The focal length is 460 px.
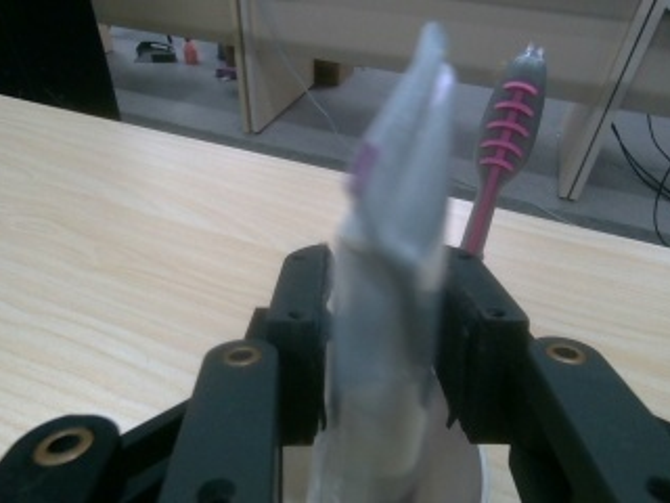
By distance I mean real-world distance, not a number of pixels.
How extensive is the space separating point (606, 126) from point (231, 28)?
1.242 m

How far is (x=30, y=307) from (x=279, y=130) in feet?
5.326

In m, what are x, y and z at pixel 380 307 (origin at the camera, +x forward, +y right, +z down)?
(0.084, 0.008, 0.010)

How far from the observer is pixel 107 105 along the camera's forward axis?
1.416 metres

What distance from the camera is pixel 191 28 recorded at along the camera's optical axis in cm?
161.5

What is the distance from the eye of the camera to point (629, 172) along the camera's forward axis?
64.97 inches

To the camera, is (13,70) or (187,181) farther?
(13,70)

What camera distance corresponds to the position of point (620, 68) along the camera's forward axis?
1214 millimetres

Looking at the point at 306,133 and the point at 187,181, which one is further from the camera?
the point at 306,133

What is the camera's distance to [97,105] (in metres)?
1.405

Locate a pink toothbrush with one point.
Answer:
(503, 137)

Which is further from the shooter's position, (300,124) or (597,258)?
(300,124)

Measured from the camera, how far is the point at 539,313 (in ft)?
0.953

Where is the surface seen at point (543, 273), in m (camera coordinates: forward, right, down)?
(0.318, 0.147, 0.015)

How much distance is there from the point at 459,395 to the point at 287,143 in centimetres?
173.5

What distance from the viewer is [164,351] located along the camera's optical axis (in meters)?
0.261

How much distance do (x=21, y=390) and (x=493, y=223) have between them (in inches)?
12.98

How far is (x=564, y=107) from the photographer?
206.0 cm
